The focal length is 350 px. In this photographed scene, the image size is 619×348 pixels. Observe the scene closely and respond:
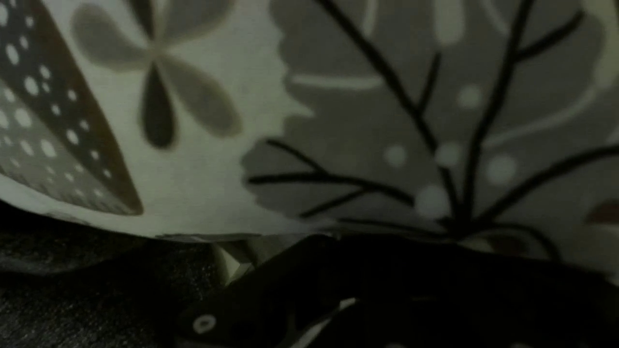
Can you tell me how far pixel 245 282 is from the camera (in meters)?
0.100

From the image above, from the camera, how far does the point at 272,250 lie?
27.0 centimetres

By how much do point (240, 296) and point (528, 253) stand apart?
76mm

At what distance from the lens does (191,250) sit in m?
0.270

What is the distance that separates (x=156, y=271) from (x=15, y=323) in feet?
0.263

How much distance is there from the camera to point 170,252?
264mm

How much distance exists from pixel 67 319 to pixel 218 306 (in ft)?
0.606

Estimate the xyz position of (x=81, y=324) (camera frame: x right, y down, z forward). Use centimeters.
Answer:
(-14.1, 9.1, 21.8)

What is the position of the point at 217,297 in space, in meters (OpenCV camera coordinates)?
(-0.025, 0.032, 0.095)

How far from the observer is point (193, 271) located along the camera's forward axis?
267 millimetres

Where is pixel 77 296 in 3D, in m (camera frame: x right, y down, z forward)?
(-0.148, 0.076, 0.225)

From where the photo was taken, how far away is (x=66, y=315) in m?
0.217

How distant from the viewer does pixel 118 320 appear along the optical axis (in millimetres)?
227

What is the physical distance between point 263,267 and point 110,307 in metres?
0.176

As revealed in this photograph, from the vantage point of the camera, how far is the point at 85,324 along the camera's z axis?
21.8cm

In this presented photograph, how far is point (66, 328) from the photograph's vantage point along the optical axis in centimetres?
21.5
